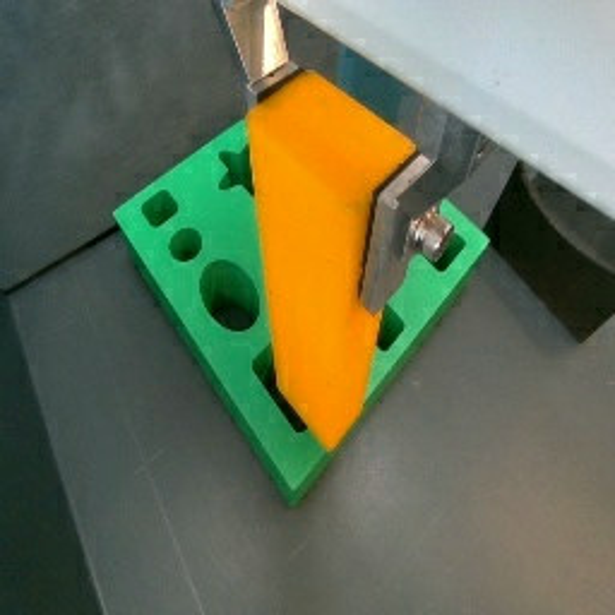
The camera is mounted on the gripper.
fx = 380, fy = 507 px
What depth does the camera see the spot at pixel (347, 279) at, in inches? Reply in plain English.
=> In camera coordinates, the spot at pixel (347, 279) has a depth of 5.0 inches.
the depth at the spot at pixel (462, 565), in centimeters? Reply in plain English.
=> The spot at pixel (462, 565) has a depth from the camera of 26.4 centimeters.
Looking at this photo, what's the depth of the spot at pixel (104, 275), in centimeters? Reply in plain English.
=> In camera coordinates, the spot at pixel (104, 275) has a depth of 34.9 centimeters.
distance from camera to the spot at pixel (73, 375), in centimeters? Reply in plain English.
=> The spot at pixel (73, 375) appears at a camera distance of 30.8 centimeters.
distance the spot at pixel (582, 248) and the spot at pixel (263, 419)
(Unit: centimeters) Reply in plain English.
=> Straight-line distance, the spot at pixel (582, 248) to the spot at pixel (263, 419): 28.4 centimeters.
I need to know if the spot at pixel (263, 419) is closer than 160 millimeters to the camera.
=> No
